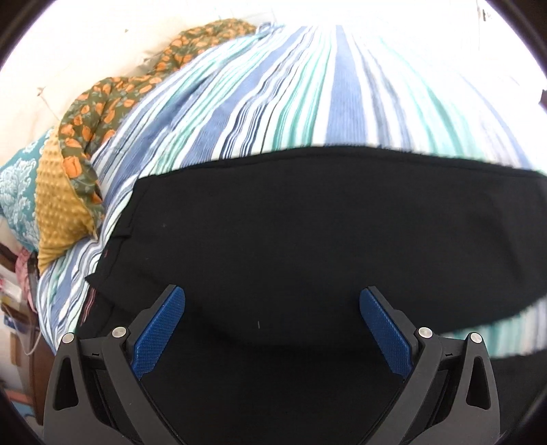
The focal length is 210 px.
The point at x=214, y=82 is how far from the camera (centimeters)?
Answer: Roughly 39.7 cm from the viewpoint.
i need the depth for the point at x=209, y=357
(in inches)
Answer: Somewhere near 4.8 in.
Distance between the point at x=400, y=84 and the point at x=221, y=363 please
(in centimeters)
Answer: About 50.5 cm.
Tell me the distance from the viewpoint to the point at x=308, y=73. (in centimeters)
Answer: It's 35.3 cm away.
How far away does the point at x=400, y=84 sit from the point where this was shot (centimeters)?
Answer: Around 28.6 cm.
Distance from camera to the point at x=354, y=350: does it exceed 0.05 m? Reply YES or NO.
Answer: YES.
